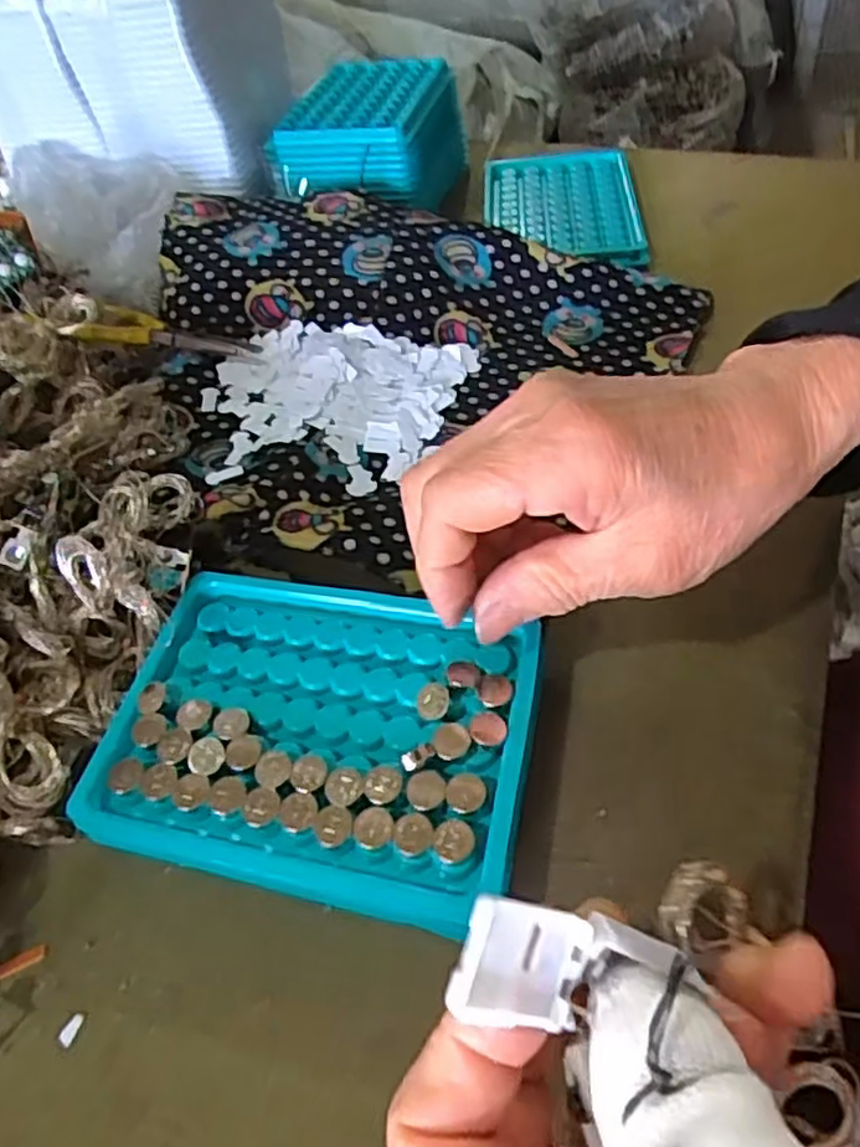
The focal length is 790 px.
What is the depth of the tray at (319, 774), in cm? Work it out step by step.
Opposite edges: (85, 768), (511, 879)
Actual span ≈ 14.4 cm
Apparent span = √((511 - 85)² + (879 - 768)²) = 440 px
Depth = focal length · actual span / apparent span = 790 · 14.4 / 440 = 25.9 cm
